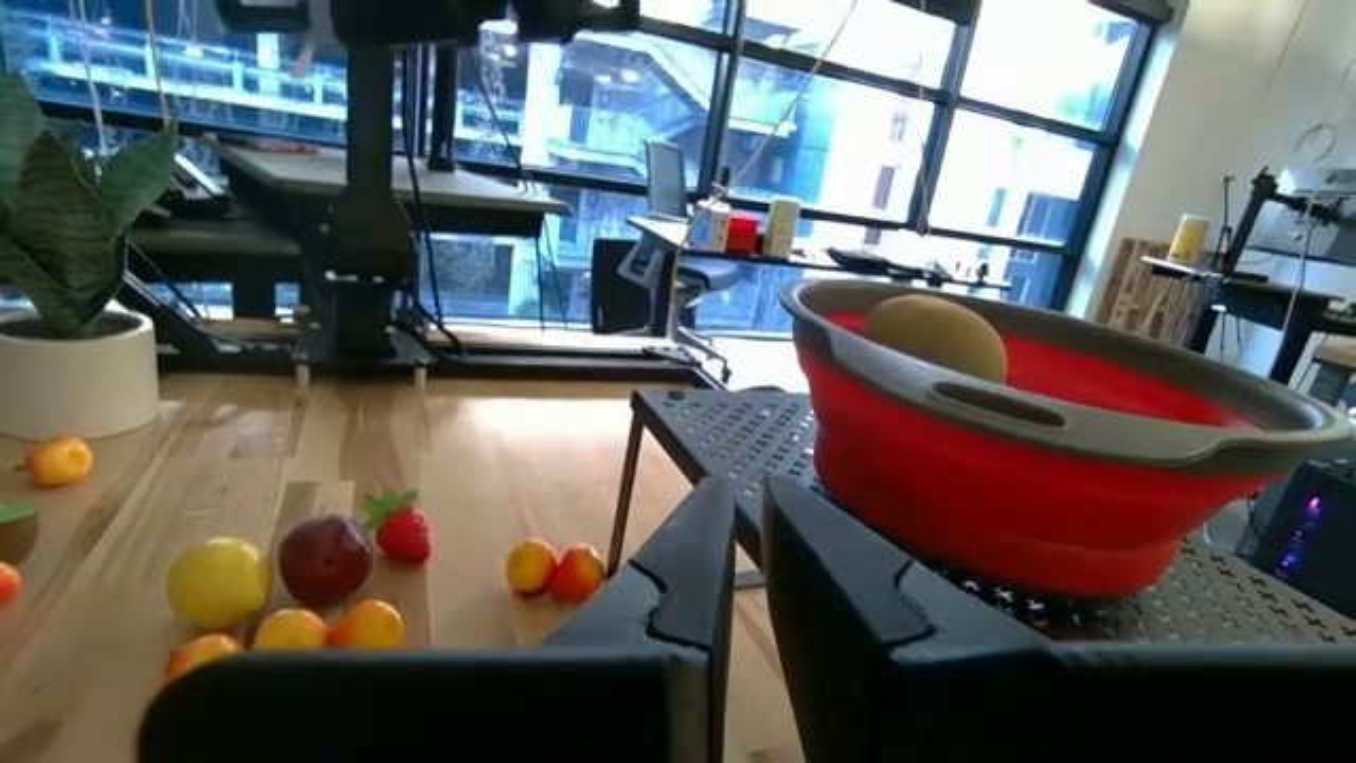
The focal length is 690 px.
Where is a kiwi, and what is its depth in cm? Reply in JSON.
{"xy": [920, 325], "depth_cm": 30.0}
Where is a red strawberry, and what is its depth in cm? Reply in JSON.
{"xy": [397, 520], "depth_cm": 42.3}
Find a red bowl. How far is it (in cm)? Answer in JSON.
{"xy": [1047, 477], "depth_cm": 19.2}
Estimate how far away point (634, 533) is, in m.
0.499
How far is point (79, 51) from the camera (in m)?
2.722
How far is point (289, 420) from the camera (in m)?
0.580
